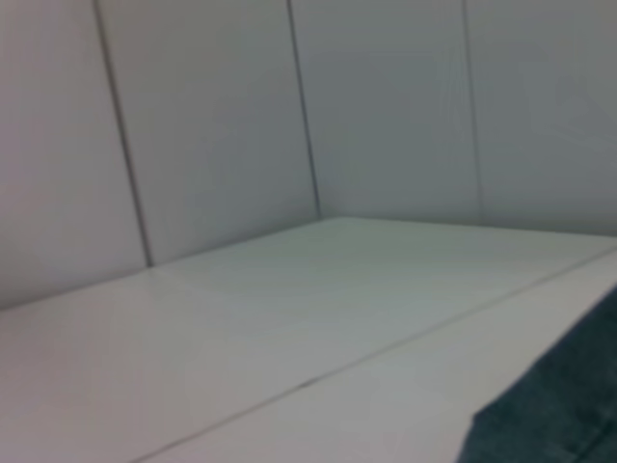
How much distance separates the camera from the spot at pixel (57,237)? 35.1 in
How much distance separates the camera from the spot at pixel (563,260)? 25.8 in
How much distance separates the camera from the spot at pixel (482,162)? 35.1 in
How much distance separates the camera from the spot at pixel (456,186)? 37.0 in
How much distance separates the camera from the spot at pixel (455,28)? 34.7 in
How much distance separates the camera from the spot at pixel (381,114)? 40.9 in
